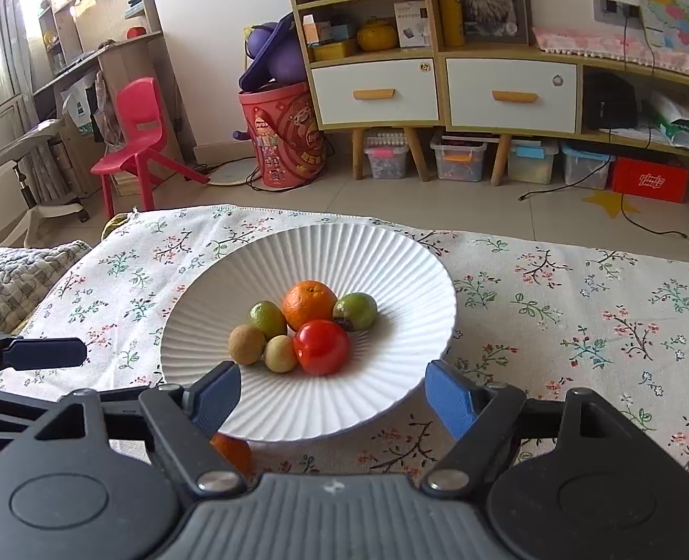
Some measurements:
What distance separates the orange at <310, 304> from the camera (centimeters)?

around 27.7cm

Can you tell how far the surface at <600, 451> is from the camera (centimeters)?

around 5.7cm

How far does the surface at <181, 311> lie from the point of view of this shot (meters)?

around 0.291m

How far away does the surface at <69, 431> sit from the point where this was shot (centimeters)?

around 6.7cm

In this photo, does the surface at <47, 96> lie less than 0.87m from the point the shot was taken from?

no

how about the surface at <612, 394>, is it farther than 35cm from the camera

no

